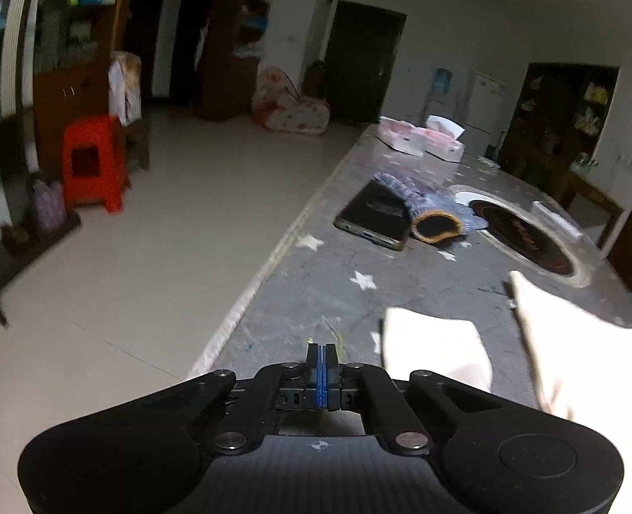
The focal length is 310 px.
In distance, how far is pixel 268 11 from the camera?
10.061 ft

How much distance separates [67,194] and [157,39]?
3.451 meters

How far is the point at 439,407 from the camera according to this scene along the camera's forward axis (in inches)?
2.60

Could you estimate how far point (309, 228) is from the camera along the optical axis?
30.4 cm

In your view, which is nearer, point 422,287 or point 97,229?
point 422,287

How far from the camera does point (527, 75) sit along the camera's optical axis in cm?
339.7

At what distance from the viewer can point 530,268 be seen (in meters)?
0.351

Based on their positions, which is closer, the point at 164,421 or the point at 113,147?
the point at 164,421

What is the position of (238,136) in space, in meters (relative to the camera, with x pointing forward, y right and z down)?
(2.881, -0.774, -1.211)

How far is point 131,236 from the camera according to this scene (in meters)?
1.315

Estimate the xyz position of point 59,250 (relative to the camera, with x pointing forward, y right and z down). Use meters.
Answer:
(1.118, -1.242, -0.054)

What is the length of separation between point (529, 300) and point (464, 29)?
196.37 inches

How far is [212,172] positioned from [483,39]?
14.277 ft

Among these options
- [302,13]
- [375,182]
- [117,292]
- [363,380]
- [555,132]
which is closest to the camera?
[363,380]

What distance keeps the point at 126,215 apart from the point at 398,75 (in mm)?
4233

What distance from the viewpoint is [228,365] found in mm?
163

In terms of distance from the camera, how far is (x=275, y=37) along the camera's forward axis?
129.15 inches

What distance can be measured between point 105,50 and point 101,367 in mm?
1819

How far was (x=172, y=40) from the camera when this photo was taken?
318.9 centimetres

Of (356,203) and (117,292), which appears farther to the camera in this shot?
(117,292)

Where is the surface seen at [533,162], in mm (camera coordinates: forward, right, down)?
(2055, 1814, -832)

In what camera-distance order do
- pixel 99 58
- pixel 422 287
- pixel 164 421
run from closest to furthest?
pixel 164 421 → pixel 422 287 → pixel 99 58

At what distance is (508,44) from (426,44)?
4.361 feet
